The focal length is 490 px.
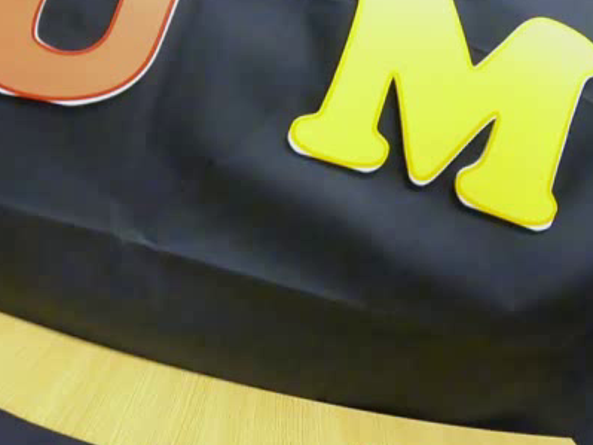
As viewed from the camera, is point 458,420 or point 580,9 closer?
point 580,9

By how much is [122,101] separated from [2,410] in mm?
417

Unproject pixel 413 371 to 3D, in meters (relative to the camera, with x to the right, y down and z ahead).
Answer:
(0.170, 0.233, 0.626)

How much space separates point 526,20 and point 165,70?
45.1 centimetres

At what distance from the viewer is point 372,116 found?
53.0 centimetres

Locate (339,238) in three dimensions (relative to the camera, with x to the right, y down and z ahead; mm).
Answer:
(51, 21, 561)

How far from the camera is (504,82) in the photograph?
1.717 ft

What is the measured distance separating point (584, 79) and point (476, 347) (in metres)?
0.440

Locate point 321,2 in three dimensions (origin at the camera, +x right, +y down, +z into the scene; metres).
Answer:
(0.035, -0.292, 0.503)

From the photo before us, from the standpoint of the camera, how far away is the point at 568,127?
54.2 centimetres

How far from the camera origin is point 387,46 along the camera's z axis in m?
0.511

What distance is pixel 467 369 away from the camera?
0.624m

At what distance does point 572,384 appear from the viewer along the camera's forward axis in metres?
0.627

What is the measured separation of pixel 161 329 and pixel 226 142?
0.289 m

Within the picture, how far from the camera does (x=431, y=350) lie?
0.611 metres

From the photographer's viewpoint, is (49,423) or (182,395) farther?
(182,395)

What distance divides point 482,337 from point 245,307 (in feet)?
1.072

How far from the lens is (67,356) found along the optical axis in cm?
55.5

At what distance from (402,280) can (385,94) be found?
25.4 cm

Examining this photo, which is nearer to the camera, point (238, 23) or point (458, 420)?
point (238, 23)

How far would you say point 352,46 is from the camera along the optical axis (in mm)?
511
